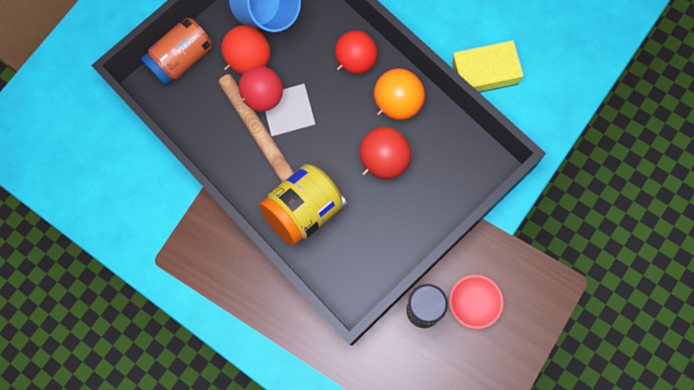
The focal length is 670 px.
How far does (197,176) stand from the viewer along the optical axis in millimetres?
1012

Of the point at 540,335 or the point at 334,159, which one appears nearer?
the point at 540,335

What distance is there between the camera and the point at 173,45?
1077 millimetres

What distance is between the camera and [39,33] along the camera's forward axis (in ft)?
7.051

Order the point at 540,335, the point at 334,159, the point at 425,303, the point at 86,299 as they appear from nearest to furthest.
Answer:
the point at 425,303
the point at 540,335
the point at 334,159
the point at 86,299

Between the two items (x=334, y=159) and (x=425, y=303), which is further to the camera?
(x=334, y=159)

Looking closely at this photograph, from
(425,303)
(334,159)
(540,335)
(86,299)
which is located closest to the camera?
(425,303)

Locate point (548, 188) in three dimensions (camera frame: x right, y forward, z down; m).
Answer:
(0.596, 1.979, -0.019)

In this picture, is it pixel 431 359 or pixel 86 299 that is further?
pixel 86 299

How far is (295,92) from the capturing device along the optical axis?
1.109 meters

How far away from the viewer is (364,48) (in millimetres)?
1052

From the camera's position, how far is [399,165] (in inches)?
39.56

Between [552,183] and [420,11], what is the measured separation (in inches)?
39.89

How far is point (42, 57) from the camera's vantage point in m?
1.163

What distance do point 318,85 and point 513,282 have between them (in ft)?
1.458

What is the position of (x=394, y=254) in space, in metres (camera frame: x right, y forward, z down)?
(0.074, 1.036, 0.092)

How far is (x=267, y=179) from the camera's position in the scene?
107.9cm

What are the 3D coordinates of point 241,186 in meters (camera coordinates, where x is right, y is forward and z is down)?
(-0.170, 1.079, -0.013)

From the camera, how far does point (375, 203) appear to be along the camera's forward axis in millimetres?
1057

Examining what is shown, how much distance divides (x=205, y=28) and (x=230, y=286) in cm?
44.7

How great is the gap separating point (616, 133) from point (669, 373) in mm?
698

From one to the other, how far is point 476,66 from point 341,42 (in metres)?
0.219

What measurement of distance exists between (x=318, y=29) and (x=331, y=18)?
1.13 inches
